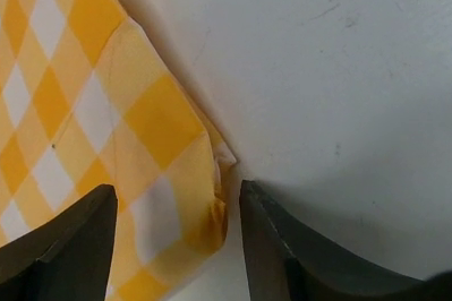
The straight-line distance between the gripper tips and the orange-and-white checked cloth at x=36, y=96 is 10 centimeters.
